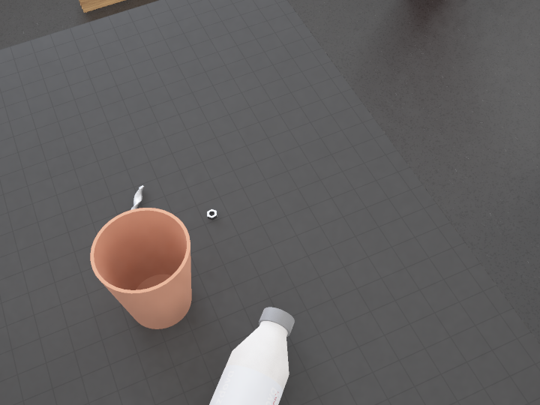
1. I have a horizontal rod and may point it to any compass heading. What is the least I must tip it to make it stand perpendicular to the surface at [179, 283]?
8°
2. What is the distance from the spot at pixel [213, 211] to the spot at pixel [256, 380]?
215mm
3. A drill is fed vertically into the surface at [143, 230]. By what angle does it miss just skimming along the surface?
8°
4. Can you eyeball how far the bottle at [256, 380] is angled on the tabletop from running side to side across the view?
70°
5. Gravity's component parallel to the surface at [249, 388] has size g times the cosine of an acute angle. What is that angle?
80°
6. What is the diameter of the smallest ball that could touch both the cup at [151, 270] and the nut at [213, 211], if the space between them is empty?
72mm
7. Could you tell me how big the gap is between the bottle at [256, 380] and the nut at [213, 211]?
134mm
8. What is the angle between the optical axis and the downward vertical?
36°
